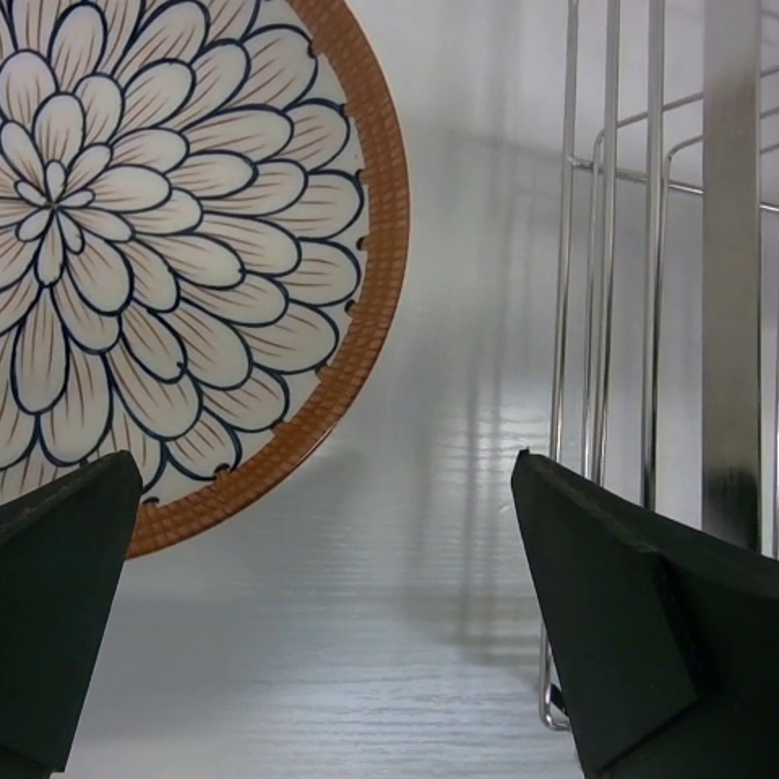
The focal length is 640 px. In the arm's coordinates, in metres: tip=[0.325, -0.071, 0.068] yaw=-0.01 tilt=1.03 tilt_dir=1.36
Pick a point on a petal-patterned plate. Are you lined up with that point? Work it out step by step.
Petal-patterned plate: at (119, 218)
Where the gripper would land if lowered straight down: (294, 470)
Error right in the picture ≈ -0.049 m
Error up in the picture ≈ 0.078 m
Picture right, in the arm's axes = (cos(yaw), sin(yaw)) = (cos(-0.01), sin(-0.01)) = (1.000, -0.010)
Picture up, in the arm's axes = (-sin(yaw), cos(yaw)) = (0.010, 1.000)
Move = error right * picture right + error up * picture up = -0.049 * (1.000, -0.010) + 0.078 * (0.010, 1.000) = (-0.048, 0.078) m
Target = tip + move = (0.325, -0.071) + (-0.048, 0.078) = (0.277, 0.007) m
Length of the move = sqrt((-0.048)^2 + 0.078^2) = 0.092 m
Lined up (within 0.02 m)? 0.092 >= 0.02, so no
